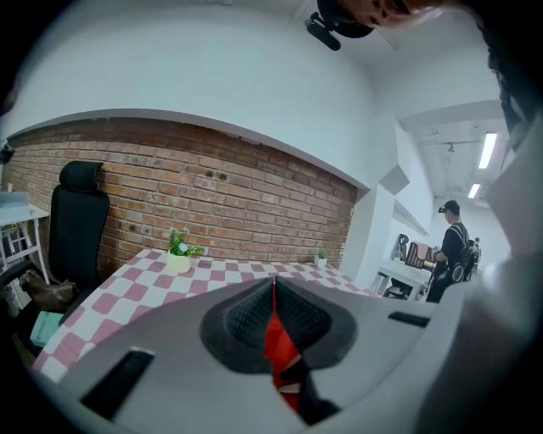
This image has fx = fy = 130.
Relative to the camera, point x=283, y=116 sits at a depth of 56 centimeters.
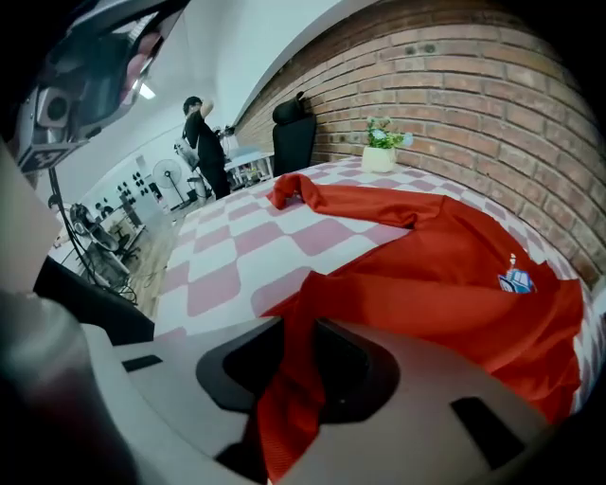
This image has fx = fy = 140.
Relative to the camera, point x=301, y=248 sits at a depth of 20 centimeters.
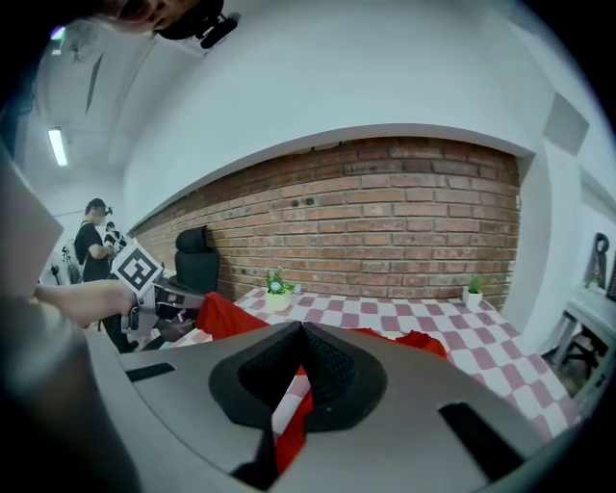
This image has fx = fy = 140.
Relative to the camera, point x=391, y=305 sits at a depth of 53 centimeters.
